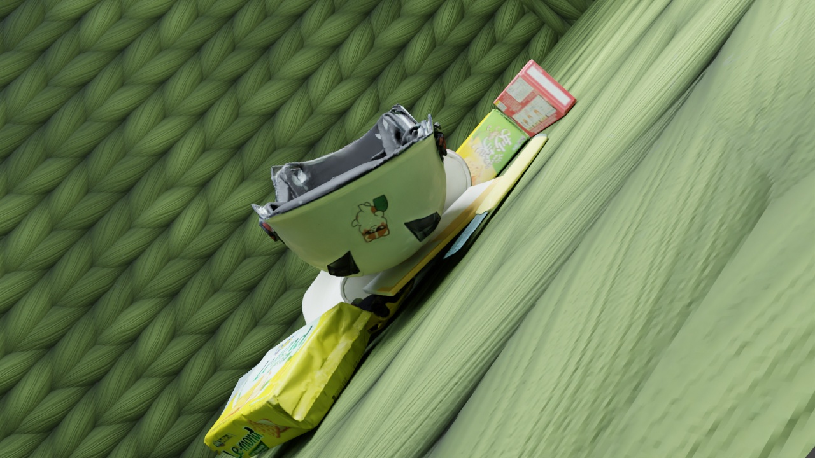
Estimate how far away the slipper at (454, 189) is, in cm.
85.0
